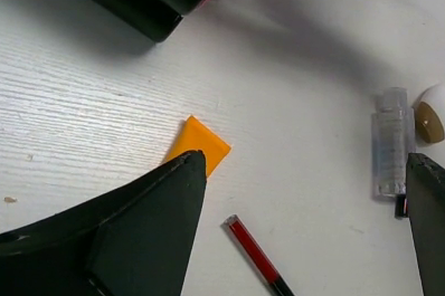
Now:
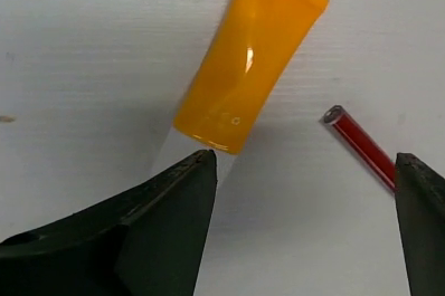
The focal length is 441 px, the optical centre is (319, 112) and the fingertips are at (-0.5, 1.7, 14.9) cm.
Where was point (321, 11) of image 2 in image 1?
[226, 153]
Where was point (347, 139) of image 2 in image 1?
[239, 240]
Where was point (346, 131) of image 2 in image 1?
[238, 233]
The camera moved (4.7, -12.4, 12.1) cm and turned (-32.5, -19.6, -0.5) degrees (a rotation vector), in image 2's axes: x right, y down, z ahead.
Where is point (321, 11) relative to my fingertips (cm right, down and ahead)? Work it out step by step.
Same point in image 1: (226, 153)
Lens distortion: small
Corrected for the turn = (226, 153) rotated by (32.5, 19.6, 0.5) degrees = (382, -116)
Disparity in y = -116 - 11 = -127 px
Pixels from centre = -116 - 112 = -228 px
Depth = (focal length * move down - pixels from centre * move ahead) / disparity = (441 * (-12.4) - (-228) * 12.1) / (-127) = (-5468.4 - (-2758.8)) / (-127) = -2709.6 / (-127) = 21.3 cm
Right of the camera = (x - centre x) * depth / focal length = (321 - 319) * 21.3 / 441 = 0.1 cm
Down from the camera = (y - centre y) * depth / focal length = (11 - 112) * 21.3 / 441 = -4.9 cm
Offset = (right, down, depth) - fingertips = (0.1, -4.9, 21.3) - (-0.5, 1.7, 14.9) = (0.6, -6.6, 6.4) cm
Is that point where the fingertips would close? no
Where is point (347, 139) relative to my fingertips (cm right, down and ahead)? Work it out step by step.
Same point in image 1: (239, 240)
Lens distortion: small
Corrected for the turn = (239, 240) rotated by (32.5, 19.6, 0.5) degrees = (396, -20)
Disparity in y = -20 - 139 = -159 px
Pixels from centre = -20 - 112 = -132 px
Depth = (focal length * move down - pixels from centre * move ahead) / disparity = (441 * (-12.4) - (-132) * 12.1) / (-159) = (-5468.4 - (-1597.2)) / (-159) = -3871.2 / (-159) = 24.3 cm
Right of the camera = (x - centre x) * depth / focal length = (347 - 319) * 24.3 / 441 = 1.5 cm
Down from the camera = (y - centre y) * depth / focal length = (139 - 112) * 24.3 / 441 = 1.5 cm
Offset = (right, down, depth) - fingertips = (1.5, 1.5, 24.3) - (-0.5, 1.7, 14.9) = (2.0, -0.2, 9.4) cm
Is that point where the fingertips would close? no
